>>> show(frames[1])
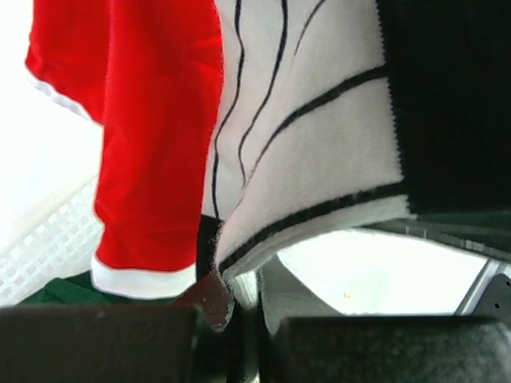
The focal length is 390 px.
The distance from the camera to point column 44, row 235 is 27.5 centimeters.
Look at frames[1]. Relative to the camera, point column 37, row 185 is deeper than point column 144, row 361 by 34.3 centimeters.
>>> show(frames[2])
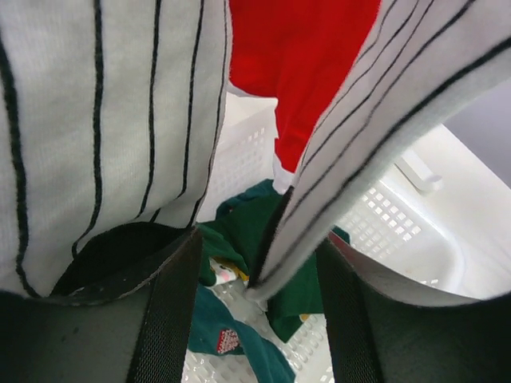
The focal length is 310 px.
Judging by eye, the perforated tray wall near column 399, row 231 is 34.8 centimeters from the camera.
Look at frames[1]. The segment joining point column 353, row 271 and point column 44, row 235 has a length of 28.8 centimeters.
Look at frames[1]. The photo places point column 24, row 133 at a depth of 39.8 centimeters.
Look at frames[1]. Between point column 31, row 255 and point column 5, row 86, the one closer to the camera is point column 31, row 255.
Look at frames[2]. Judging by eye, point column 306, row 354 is 32.0 centimeters from the camera.
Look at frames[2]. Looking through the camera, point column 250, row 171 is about 38.2 centimeters away.
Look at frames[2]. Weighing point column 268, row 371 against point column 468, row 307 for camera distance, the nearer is point column 468, row 307.
